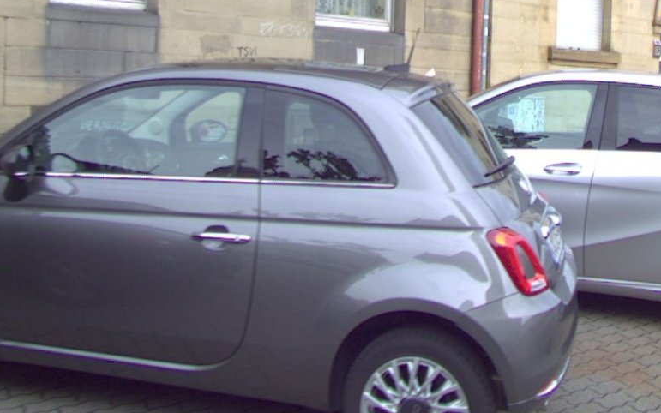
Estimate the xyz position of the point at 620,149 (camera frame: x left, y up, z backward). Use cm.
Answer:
(-181, 34, -522)

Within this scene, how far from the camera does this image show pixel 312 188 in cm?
330

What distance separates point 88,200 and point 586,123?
3.29 metres

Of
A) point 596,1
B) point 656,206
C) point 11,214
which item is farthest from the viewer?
point 596,1

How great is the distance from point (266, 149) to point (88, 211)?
766 millimetres

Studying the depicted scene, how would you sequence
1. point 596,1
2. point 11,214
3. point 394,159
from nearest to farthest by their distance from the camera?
point 394,159 < point 11,214 < point 596,1

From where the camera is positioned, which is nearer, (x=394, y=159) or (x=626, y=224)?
(x=394, y=159)

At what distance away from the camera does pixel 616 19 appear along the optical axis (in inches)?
528

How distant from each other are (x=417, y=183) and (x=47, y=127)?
162 centimetres

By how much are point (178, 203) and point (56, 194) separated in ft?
1.88

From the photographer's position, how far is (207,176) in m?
3.44

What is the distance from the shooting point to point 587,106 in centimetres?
540

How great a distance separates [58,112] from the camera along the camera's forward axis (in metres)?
3.70

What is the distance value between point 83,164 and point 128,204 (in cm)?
61

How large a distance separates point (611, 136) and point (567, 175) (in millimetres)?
363

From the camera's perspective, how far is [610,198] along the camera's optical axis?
17.1 feet

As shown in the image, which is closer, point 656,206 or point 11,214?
point 11,214

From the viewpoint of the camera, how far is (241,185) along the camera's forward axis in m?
3.36

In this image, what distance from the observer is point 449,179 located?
3.24 metres

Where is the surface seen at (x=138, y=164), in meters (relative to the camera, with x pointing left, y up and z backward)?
(0.84, 0.19, -3.80)

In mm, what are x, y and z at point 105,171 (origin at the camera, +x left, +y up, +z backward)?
(916, 141, -3545)

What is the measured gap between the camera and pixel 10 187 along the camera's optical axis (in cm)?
365

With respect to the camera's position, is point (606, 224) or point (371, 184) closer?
point (371, 184)
